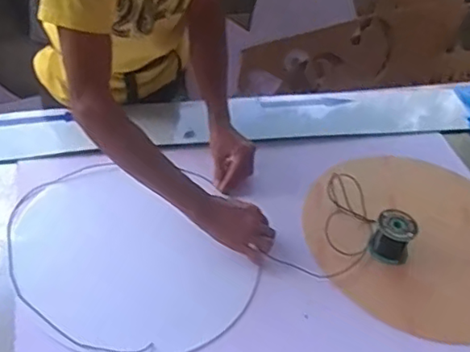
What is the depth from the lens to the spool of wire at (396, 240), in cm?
100.1
